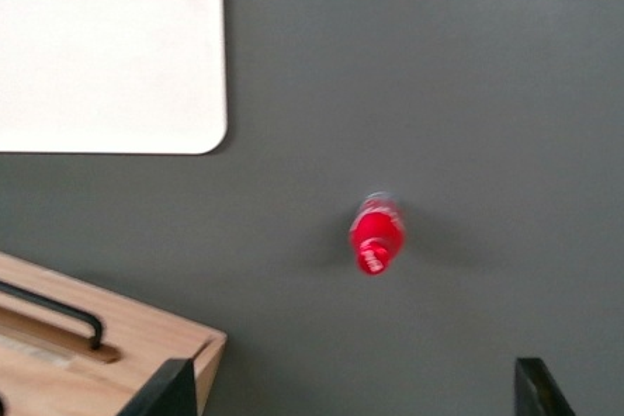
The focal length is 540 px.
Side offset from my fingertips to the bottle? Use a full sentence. The side-to-side move that centers the gripper on the bottle is 0.004 m to the right.
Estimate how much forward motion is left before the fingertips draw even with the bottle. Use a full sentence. The axial distance from the jaws to the bottle is 0.359 m.
